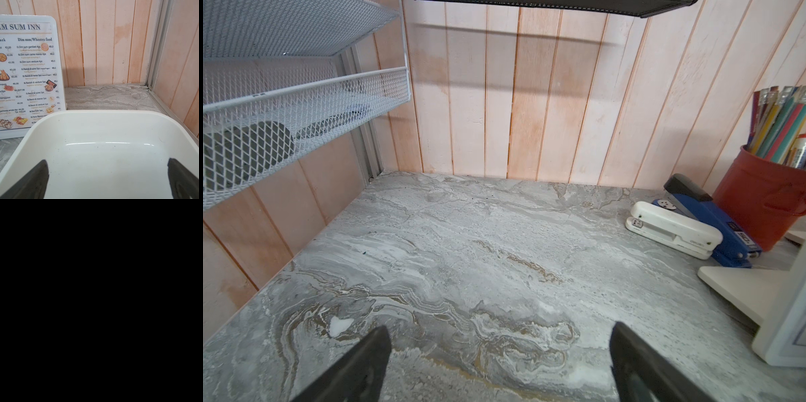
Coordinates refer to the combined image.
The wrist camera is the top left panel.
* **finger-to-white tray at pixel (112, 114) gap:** 13.4 centimetres.
